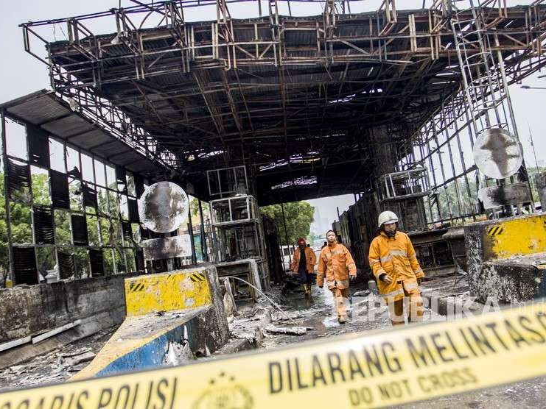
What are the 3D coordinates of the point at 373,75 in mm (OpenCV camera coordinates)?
(3048, -3902, 11632)

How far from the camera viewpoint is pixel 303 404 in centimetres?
157

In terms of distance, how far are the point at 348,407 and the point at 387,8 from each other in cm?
949

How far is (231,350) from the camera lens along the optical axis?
499cm

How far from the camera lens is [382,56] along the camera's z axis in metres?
9.90

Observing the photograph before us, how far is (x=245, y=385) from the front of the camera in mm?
1659

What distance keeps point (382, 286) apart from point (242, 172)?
10.8 metres

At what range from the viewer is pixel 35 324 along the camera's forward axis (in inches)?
303

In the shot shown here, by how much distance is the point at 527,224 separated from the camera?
195 inches

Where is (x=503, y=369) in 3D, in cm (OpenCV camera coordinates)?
(98, 70, 164)

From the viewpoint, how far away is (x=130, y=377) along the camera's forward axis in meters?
1.76

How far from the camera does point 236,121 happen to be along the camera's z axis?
12.7 metres

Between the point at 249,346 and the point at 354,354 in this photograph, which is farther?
the point at 249,346

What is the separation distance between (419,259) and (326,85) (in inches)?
231

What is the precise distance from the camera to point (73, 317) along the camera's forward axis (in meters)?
9.22

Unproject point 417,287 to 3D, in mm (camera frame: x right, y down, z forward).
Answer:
(2016, 1157, 5377)

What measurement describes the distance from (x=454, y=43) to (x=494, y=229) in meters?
7.21

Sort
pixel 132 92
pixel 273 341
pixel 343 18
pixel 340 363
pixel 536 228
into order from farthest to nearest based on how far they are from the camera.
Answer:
pixel 132 92, pixel 343 18, pixel 273 341, pixel 536 228, pixel 340 363

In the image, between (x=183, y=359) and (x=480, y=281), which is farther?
(x=480, y=281)

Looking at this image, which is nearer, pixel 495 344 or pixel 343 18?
pixel 495 344

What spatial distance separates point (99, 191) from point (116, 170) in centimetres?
177

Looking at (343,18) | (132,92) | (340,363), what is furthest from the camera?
(132,92)

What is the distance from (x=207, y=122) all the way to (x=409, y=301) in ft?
32.7
